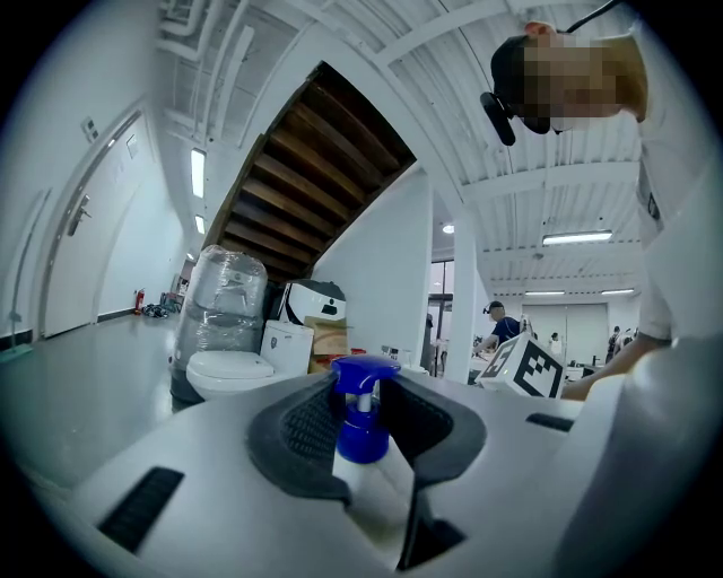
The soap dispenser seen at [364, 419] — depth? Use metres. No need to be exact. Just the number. 0.08
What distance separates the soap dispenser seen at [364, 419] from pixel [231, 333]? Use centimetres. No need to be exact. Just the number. 125
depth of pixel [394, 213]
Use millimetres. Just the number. 1671
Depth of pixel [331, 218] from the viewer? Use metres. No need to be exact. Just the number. 1.94
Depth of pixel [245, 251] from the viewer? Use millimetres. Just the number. 1848
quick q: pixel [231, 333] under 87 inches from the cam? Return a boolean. True
